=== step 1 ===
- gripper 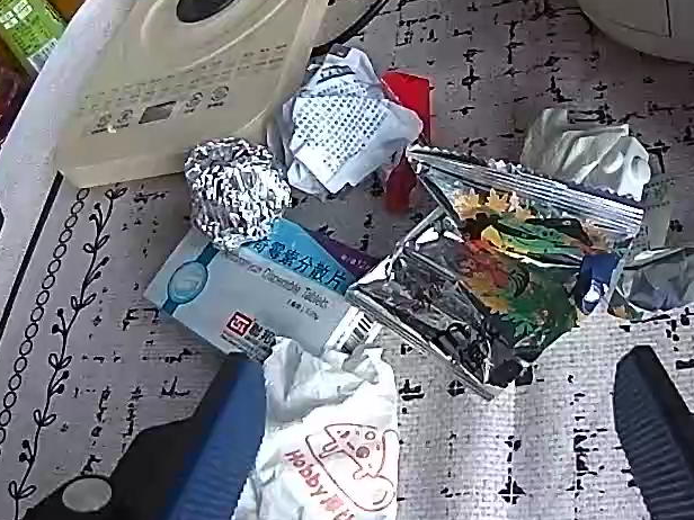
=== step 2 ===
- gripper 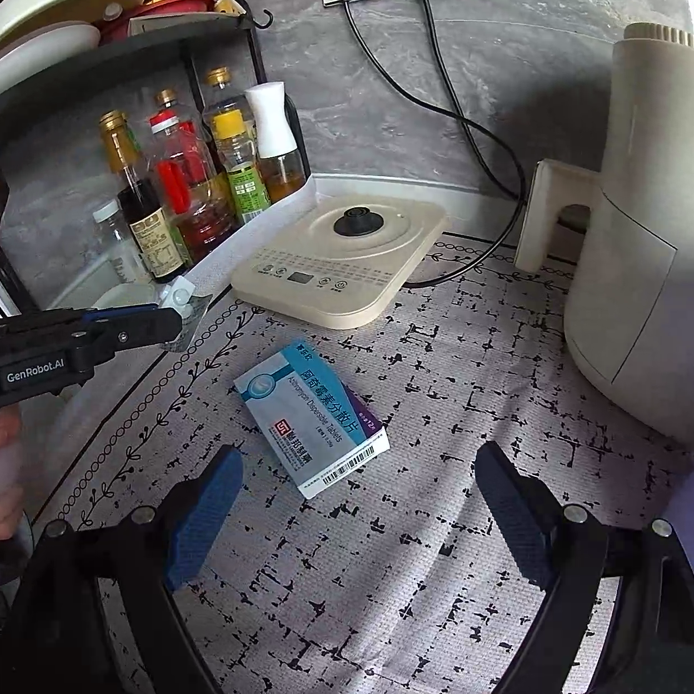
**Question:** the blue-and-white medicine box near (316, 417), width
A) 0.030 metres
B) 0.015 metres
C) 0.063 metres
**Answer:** C)

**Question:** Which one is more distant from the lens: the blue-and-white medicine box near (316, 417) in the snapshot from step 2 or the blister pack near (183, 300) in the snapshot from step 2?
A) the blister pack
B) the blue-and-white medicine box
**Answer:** B)

